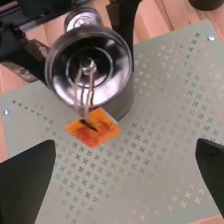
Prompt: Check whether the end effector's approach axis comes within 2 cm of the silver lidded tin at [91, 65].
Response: nope

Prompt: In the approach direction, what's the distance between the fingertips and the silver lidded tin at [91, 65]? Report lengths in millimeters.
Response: 75

